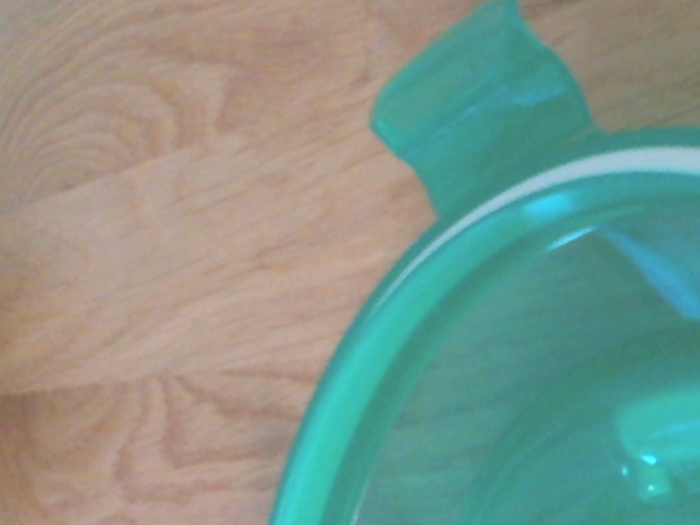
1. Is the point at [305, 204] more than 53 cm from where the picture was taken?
No.
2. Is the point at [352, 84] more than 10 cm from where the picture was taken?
Yes.
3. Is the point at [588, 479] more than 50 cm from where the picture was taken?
No.
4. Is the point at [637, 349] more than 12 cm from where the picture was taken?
Yes.
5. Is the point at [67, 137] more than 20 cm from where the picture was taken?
Yes.
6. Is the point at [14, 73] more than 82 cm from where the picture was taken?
No.
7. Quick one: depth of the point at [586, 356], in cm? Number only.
18.6
